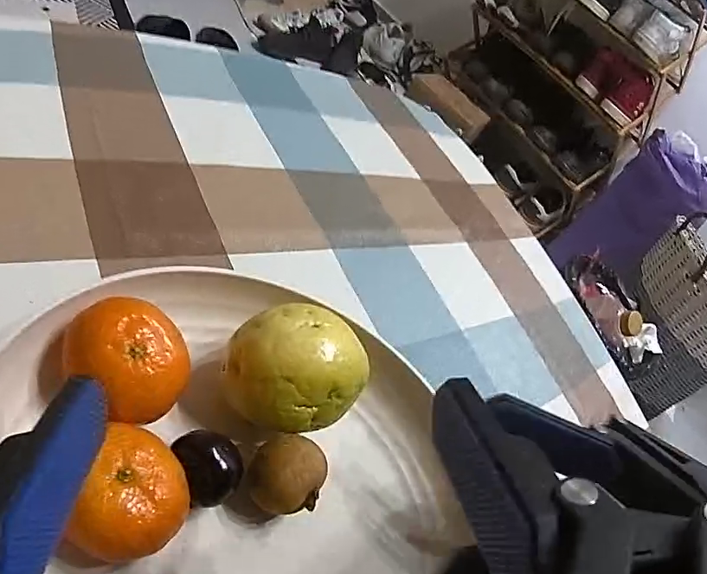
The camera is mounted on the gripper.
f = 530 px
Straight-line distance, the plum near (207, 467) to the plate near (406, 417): 11 centimetres.
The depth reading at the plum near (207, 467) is 18 centimetres.
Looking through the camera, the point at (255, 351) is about 20 centimetres away.
